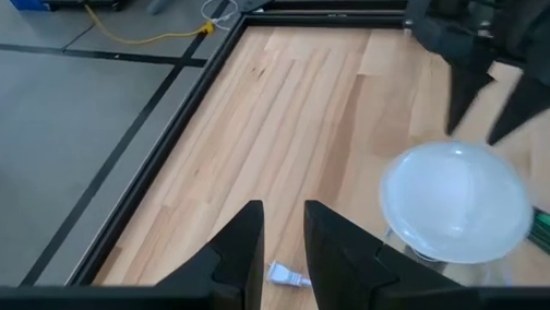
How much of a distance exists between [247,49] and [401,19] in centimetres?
27.8

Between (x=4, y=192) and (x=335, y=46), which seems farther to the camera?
(x=4, y=192)

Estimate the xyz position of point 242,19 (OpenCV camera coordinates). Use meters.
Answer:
(-0.067, -0.277, 0.718)

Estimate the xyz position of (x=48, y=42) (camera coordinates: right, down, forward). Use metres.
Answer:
(-1.840, -0.918, 2.746)

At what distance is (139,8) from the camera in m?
2.757

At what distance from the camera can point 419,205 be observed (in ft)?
0.821

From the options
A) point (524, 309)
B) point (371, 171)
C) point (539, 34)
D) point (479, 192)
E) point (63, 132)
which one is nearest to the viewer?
point (524, 309)

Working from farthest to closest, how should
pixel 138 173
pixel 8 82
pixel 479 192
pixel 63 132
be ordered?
pixel 8 82
pixel 63 132
pixel 138 173
pixel 479 192

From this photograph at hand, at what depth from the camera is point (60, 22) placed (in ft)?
9.553

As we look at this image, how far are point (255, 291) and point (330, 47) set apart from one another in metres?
0.605

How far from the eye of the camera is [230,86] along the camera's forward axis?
2.059ft

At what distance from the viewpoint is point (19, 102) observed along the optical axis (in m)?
2.311

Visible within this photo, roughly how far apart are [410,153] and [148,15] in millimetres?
2800

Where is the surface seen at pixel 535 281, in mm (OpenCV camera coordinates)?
(255, 124, 358)

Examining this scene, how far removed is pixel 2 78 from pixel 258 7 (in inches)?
108.43

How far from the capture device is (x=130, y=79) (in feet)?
7.211

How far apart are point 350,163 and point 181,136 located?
0.908 ft

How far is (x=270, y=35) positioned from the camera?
690 mm

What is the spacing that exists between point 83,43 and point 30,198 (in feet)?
4.581

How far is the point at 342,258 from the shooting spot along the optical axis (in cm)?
7.3

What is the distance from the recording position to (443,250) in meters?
0.236

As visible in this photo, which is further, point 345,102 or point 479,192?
point 345,102

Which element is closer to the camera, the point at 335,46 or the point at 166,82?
the point at 335,46
